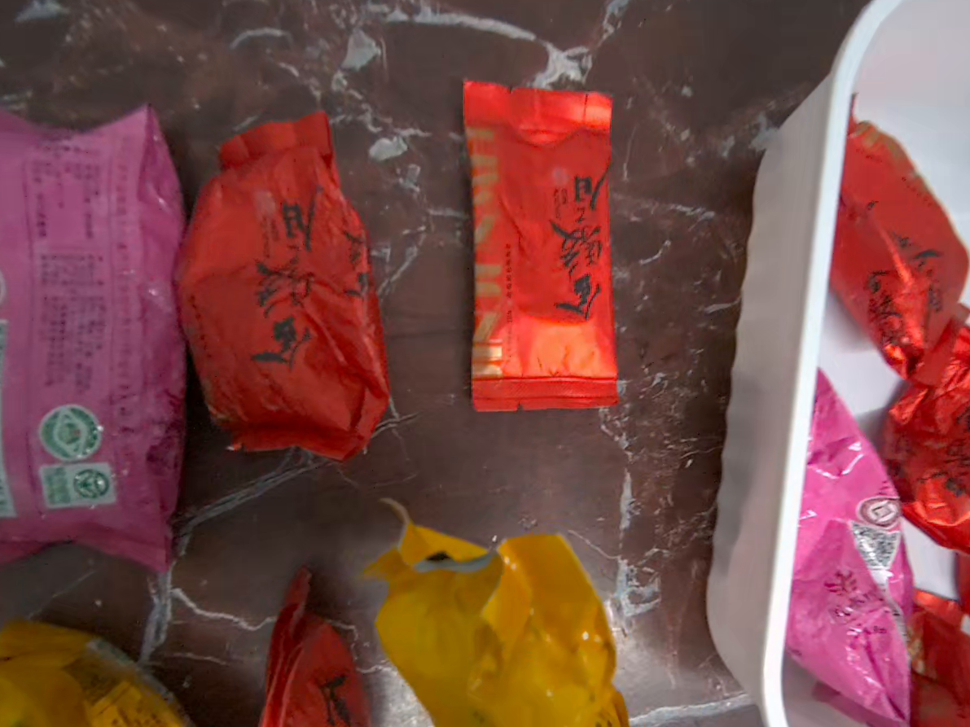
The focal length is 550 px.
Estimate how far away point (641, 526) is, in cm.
21.8
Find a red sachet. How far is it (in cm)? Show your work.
Pixel: (538, 135)
Edge pixels: (475, 246), (609, 243)
Size in the image = √((609 − 475)² + (246 − 243)²) = 134 px
Real size ≈ 4.8 cm
Distance from the camera = focal length × real size / size in the image = 550 × 4.8 / 134 = 19.7 cm
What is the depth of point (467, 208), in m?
0.200
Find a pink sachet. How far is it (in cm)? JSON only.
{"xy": [33, 220], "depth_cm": 14.6}
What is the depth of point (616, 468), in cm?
21.5
